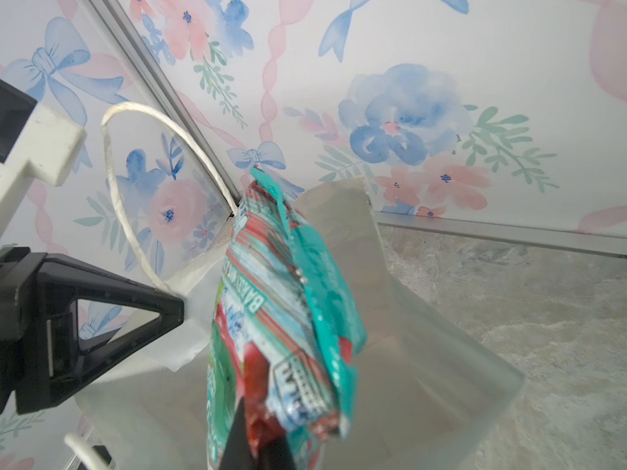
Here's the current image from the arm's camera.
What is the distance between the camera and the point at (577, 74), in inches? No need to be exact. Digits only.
13
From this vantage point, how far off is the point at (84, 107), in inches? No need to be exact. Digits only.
18
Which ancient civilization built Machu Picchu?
The Inca
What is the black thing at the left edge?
Part of a gripper
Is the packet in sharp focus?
No, the packet looks blurry, especially its nearer end.
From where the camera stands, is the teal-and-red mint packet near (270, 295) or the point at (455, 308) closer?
teal-and-red mint packet near (270, 295)
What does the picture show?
A teal, red and white packet is held above an open white bag with a cord handle, beside walls with a floral and ribbon pattern.
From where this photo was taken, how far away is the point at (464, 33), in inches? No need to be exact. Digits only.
13
